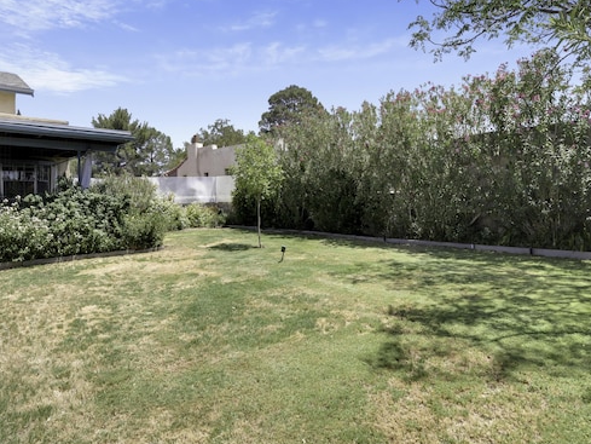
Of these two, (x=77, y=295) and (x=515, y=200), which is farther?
(x=515, y=200)

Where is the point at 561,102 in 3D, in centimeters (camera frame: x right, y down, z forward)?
(615, -276, 836)

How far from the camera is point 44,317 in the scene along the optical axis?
17.1 ft

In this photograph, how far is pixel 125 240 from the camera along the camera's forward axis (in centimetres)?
998

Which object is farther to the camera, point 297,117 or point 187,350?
point 297,117

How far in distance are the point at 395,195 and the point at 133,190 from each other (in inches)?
296

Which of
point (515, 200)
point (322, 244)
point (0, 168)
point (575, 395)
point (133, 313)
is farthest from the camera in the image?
point (0, 168)

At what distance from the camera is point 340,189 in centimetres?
1262

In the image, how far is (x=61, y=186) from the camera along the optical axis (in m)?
10.4

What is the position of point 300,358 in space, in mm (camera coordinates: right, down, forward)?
(57, 1290, 3690)

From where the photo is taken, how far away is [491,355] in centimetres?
356

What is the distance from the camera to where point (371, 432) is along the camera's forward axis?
2599 millimetres

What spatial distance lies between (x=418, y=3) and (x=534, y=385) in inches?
331

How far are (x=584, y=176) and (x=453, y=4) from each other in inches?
185

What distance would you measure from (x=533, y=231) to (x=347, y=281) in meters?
5.43

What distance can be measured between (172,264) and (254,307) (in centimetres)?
387

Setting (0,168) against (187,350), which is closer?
(187,350)

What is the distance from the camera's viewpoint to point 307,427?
2.69m

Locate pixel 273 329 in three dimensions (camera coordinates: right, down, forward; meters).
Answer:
(-0.23, 1.22, 4.45)

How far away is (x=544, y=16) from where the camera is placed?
6.98 m

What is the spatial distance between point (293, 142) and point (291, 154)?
0.49 metres

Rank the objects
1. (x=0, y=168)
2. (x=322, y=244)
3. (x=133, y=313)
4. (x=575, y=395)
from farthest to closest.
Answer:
(x=0, y=168) > (x=322, y=244) > (x=133, y=313) > (x=575, y=395)

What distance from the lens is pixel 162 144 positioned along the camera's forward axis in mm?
50202
